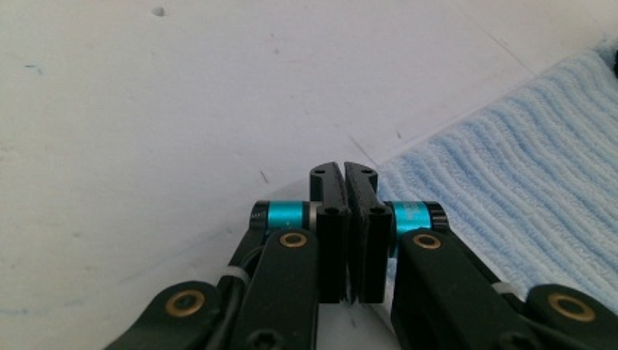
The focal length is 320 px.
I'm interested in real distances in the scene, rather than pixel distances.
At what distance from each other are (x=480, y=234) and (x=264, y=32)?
0.136 meters

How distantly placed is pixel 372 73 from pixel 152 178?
0.115 m

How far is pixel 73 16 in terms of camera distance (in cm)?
13.8

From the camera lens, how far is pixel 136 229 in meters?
0.098

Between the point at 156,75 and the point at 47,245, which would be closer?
the point at 47,245

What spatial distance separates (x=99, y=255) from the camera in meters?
0.092

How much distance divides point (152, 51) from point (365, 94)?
9.8 centimetres

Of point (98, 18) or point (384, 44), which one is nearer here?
point (98, 18)

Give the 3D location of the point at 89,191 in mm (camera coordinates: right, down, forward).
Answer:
(-70, 5, 101)

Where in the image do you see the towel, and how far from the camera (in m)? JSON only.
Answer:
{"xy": [512, 181], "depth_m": 0.142}

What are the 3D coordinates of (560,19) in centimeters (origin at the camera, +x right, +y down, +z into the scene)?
(20.0, -12.4, 25.0)

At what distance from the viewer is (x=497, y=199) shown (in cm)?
13.5

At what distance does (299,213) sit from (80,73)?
0.357 feet

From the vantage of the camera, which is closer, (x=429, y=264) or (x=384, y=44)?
(x=429, y=264)

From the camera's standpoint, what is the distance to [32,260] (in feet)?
0.287

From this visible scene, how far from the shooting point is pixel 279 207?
0.272ft

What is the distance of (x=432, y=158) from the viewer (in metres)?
0.141

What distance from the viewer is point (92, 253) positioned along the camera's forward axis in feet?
0.301
